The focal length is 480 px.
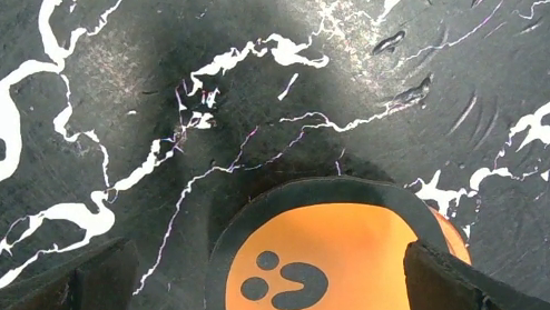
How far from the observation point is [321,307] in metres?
0.149

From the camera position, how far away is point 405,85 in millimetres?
181

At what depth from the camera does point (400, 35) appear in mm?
176

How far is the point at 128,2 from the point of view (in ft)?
0.552

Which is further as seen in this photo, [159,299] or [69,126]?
[159,299]

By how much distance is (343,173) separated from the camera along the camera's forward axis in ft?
0.621

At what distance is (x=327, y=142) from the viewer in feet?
0.609

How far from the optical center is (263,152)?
0.186m

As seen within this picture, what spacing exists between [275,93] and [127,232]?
0.263 feet

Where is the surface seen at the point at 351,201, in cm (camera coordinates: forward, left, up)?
(14.2, -2.3, -1.4)

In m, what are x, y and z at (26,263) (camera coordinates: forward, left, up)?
(0.193, 0.100, -0.044)

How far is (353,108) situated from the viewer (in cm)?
18.2

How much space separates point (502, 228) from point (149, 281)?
151mm

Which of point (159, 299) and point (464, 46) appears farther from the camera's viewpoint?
point (159, 299)

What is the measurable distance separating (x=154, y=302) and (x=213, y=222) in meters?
0.045

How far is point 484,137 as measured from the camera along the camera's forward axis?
0.188 metres

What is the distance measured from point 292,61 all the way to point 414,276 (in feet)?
0.284

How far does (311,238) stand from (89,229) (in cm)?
9.7

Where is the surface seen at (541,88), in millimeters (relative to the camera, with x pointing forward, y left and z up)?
(184, -103, 26)

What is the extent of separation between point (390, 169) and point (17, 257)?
152 millimetres
